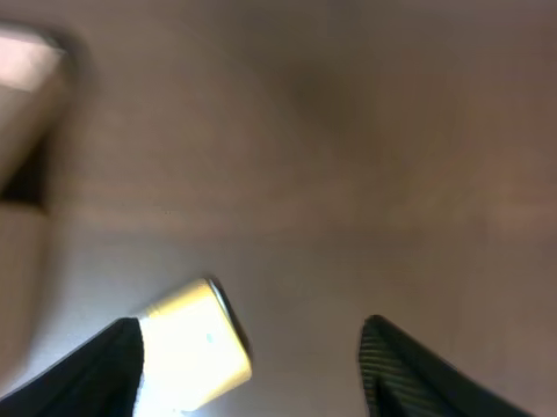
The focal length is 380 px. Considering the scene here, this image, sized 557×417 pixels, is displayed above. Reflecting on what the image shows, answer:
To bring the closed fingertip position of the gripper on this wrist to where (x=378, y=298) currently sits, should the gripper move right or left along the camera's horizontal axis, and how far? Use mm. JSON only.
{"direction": "right", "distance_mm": 100}

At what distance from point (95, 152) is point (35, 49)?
0.103 meters

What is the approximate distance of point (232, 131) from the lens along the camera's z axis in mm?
337

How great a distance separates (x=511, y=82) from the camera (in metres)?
0.396

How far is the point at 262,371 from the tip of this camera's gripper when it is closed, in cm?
26.2

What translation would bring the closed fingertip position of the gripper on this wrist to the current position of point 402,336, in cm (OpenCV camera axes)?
(3.3, -0.7, -1.3)

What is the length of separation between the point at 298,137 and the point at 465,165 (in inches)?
6.67

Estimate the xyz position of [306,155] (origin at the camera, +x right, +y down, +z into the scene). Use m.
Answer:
(0.025, -0.049, 0.350)

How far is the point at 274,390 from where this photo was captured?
0.334 m

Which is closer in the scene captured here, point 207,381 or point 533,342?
point 207,381

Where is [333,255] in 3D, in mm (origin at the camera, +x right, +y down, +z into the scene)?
(50, 43, 351)

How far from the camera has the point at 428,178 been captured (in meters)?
0.373

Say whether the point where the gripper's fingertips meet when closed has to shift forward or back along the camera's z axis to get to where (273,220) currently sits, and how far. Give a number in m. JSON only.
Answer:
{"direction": "forward", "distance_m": 0.246}

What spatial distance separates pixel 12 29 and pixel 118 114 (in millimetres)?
115

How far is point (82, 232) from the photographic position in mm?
307

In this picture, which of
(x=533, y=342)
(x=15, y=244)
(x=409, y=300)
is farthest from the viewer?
(x=533, y=342)

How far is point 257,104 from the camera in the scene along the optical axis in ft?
1.123

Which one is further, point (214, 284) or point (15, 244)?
point (214, 284)

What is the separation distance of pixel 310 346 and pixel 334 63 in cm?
26.4

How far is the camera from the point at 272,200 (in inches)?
13.43

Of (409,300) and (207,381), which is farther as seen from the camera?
(409,300)

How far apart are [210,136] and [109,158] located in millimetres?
89

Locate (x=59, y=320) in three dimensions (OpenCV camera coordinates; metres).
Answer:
(-0.183, 0.094, 0.301)

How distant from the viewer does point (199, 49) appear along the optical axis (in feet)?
1.095

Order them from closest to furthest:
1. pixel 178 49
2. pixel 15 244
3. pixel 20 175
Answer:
pixel 15 244 < pixel 20 175 < pixel 178 49

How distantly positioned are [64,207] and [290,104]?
0.718 feet

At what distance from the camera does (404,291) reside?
14.30 inches
